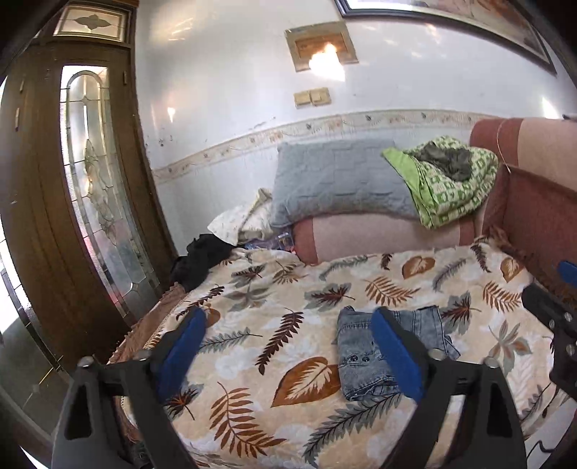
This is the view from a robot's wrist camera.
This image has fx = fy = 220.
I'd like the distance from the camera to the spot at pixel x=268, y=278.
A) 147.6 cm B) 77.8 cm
B) 77.8 cm
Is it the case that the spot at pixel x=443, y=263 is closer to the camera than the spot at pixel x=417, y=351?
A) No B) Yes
A) No
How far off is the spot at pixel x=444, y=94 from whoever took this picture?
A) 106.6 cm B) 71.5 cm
B) 71.5 cm
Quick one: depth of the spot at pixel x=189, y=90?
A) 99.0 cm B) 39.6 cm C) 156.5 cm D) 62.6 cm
A) 99.0 cm
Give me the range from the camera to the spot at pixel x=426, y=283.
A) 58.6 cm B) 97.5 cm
A) 58.6 cm
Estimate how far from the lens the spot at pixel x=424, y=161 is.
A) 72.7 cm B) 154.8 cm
A) 72.7 cm
